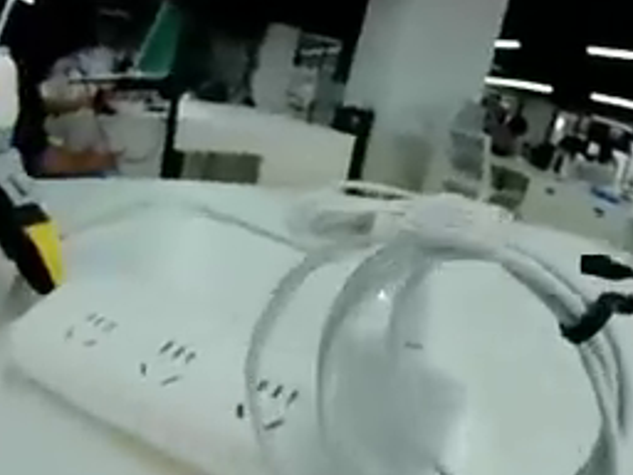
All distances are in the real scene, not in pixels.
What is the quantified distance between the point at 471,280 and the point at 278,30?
5.421 metres

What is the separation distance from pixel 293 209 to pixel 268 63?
5145 mm

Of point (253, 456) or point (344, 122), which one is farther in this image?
point (344, 122)

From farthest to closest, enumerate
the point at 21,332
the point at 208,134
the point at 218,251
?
the point at 208,134, the point at 218,251, the point at 21,332

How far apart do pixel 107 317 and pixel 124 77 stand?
1.567m

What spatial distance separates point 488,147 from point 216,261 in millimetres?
3032

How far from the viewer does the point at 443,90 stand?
467.4cm

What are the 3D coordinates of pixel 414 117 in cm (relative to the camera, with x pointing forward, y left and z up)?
(466.4, -83.9, 111.7)

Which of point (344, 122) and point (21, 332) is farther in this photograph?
point (344, 122)

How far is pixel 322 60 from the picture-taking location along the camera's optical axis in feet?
17.744

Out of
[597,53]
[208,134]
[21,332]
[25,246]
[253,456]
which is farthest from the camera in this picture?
[597,53]

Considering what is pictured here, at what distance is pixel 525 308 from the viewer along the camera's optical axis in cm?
41.2

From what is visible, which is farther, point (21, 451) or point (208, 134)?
point (208, 134)

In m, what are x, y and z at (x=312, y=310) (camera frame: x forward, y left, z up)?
(0.329, 0.002, -0.046)

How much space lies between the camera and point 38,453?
16.4 centimetres

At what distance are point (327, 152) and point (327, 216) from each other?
69.57 inches

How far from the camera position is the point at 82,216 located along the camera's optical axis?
48.3cm

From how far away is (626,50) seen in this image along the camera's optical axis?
4099 mm

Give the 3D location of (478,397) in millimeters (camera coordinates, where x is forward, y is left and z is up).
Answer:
(248, -82, -80)

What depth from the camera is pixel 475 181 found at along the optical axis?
324.7cm

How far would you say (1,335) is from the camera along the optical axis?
24.3cm

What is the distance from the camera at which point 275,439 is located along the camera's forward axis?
0.509 ft

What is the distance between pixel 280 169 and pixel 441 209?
172.4 centimetres
